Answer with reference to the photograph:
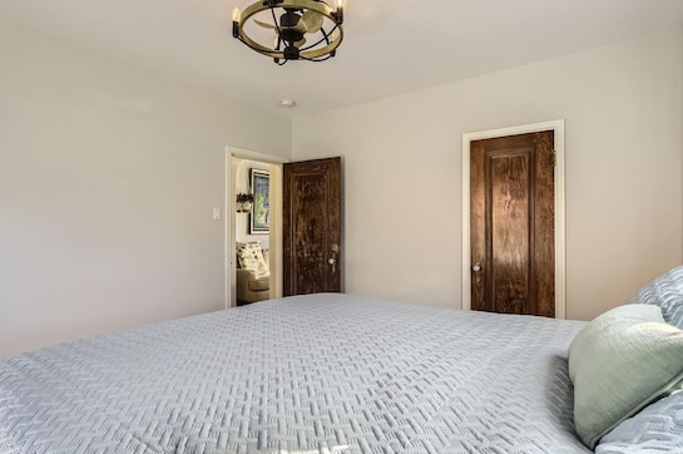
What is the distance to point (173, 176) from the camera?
318 cm

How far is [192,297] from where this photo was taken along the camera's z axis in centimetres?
331

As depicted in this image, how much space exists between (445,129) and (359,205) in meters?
1.15

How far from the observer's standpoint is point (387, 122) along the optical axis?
379 centimetres

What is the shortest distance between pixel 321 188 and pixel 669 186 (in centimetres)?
287

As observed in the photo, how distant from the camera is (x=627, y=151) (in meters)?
2.70

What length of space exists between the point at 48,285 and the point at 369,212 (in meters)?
2.79

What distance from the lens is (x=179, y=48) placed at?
2.63 meters

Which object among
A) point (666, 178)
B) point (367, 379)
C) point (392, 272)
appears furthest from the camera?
point (392, 272)

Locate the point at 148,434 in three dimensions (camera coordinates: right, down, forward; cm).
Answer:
(-42, 45, 78)

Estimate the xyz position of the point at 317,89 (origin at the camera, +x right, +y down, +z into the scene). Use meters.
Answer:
(-0.24, -1.32, 3.50)

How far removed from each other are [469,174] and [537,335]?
193cm

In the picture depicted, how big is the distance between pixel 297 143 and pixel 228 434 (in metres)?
3.97

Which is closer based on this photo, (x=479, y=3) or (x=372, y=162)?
(x=479, y=3)

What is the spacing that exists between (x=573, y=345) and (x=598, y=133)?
86.6 inches

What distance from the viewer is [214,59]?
2817 millimetres

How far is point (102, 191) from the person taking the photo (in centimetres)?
269

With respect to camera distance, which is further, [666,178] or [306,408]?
[666,178]

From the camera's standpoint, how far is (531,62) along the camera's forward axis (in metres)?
3.01

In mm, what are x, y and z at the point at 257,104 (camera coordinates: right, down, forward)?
(-906, -1308, 3874)

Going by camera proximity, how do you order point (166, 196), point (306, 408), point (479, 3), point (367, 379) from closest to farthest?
point (306, 408) → point (367, 379) → point (479, 3) → point (166, 196)

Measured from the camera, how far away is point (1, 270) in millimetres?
2203

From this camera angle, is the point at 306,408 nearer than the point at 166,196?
Yes
